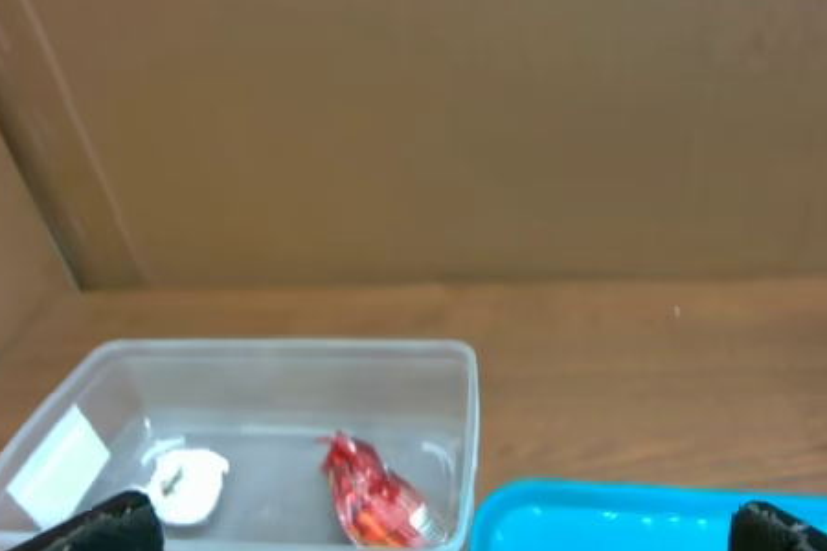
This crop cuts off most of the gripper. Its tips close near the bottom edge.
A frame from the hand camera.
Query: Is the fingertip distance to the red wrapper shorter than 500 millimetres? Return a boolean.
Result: true
